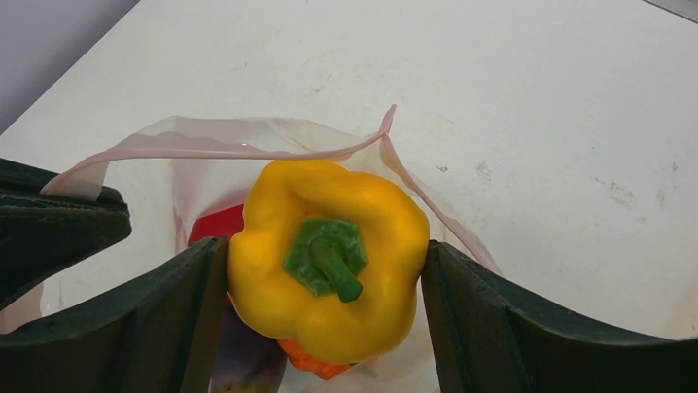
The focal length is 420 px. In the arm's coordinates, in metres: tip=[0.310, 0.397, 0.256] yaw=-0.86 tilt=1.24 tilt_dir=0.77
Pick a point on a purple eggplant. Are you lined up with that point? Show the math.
Purple eggplant: at (252, 359)
Spot straight below the gripper: (324, 247)
Gap right in the picture ≈ -0.071 m
Gap up in the picture ≈ -0.038 m
Picture right, in the arm's axes = (cos(yaw), sin(yaw)) = (cos(-0.86), sin(-0.86)) = (0.652, -0.758)
Picture up, in the arm's axes = (-sin(yaw), cos(yaw)) = (0.758, 0.652)
Move = gap right × picture right + gap up × picture up = -0.071 × (0.652, -0.758) + (-0.038) × (0.758, 0.652) = (-0.075, 0.029) m
New position = tip + move = (0.310, 0.397) + (-0.075, 0.029) = (0.235, 0.426) m
Length of the move = √((-0.075)² + 0.029²) = 0.080 m
Lined up (within 0.02 m)? 0.080 ≥ 0.02, so no
